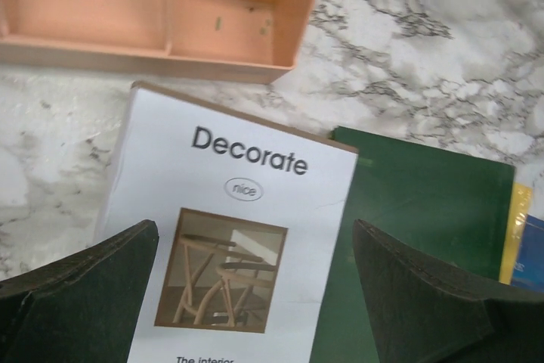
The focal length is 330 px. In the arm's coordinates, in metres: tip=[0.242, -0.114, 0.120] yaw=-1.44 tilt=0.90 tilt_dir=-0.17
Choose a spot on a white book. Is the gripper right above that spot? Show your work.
White book: pixel (236, 181)
Spot straight below the gripper: (221, 212)
Gap right in the image ≈ 0.011 m
Gap up in the image ≈ 0.021 m
Image right, in the arm's axes = (cos(yaw), sin(yaw)) = (cos(-1.44), sin(-1.44)) = (0.130, -0.991)
Image up, in the arm's axes = (-sin(yaw), cos(yaw)) = (0.991, 0.130)
Move = gap right × image right + gap up × image up = 0.011 × (0.130, -0.991) + 0.021 × (0.991, 0.130) = (0.022, -0.008) m
Goal = tip + move = (0.242, -0.114) + (0.022, -0.008) = (0.264, -0.122) m
Distance to move = √(0.022² + (-0.008)²) = 0.023 m
Lined up (within 0.02 m)? 0.023 ≥ 0.02, so no
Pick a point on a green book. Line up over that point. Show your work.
Green book: pixel (430, 193)
Spot straight below the gripper: (221, 212)
Gap right in the image ≈ 0.166 m
Gap up in the image ≈ 0.009 m
Image right, in the arm's axes = (cos(yaw), sin(yaw)) = (cos(-1.44), sin(-1.44)) = (0.130, -0.991)
Image up, in the arm's axes = (-sin(yaw), cos(yaw)) = (0.991, 0.130)
Move = gap right × image right + gap up × image up = 0.166 × (0.130, -0.991) + 0.009 × (0.991, 0.130) = (0.030, -0.163) m
Goal = tip + move = (0.242, -0.114) + (0.030, -0.163) = (0.272, -0.277) m
Distance to move = √(0.030² + (-0.163)²) = 0.166 m
Already lined up (within 0.02 m)? 0.166 ≥ 0.02, so no
